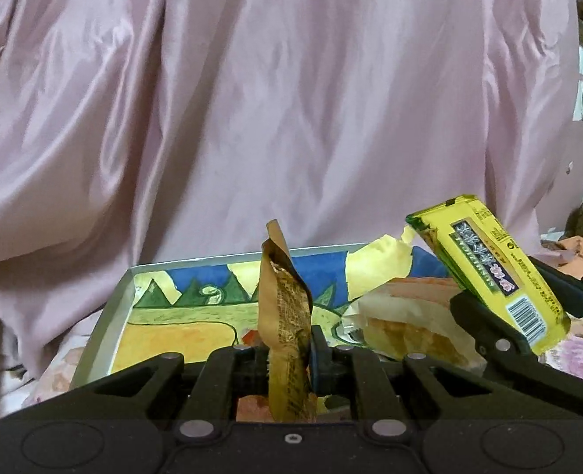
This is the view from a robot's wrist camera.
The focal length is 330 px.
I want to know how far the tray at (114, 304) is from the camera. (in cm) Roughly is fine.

29

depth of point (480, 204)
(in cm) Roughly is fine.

18

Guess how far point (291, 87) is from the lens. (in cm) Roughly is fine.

42

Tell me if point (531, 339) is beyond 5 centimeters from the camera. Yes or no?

Yes

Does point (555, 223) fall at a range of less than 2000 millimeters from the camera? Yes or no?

Yes

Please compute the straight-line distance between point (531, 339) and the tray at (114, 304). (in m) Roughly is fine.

0.34

